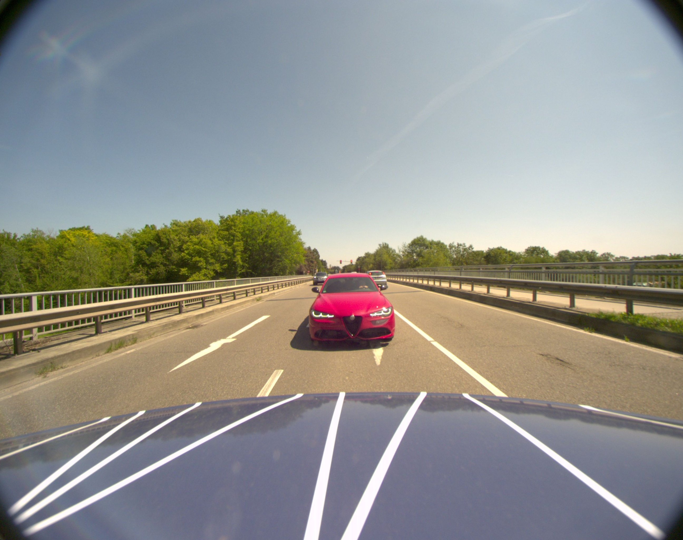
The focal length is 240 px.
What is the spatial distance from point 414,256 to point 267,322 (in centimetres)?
5084

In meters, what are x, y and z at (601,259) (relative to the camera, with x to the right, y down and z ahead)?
(77.49, -3.84, 71.81)

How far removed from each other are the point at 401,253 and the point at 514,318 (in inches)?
2048

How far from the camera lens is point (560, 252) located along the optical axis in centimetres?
6969

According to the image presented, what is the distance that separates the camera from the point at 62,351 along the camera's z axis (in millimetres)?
4779

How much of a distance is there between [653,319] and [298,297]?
47.7 feet

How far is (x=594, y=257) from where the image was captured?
72.4m

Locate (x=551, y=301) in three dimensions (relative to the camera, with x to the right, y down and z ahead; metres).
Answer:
(7.74, 1.07, 8.90)

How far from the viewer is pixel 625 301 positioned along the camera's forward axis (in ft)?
17.0

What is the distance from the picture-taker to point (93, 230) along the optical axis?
202 ft

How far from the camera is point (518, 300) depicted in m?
9.49

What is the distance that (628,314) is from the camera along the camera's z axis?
254 inches

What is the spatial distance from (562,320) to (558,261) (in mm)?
79583

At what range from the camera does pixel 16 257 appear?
37181mm

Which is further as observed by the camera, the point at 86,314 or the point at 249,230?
the point at 249,230

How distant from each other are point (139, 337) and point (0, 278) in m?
56.7

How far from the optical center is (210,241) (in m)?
36.2

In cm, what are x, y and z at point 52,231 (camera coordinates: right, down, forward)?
(-6145, -875, 5076)

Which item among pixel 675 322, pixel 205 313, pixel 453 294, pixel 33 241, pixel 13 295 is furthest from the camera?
pixel 33 241

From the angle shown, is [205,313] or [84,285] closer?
[205,313]

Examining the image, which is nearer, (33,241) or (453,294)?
(453,294)

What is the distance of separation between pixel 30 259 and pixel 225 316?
6350 centimetres

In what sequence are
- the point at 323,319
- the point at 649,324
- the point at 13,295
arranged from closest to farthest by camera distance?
1. the point at 323,319
2. the point at 649,324
3. the point at 13,295
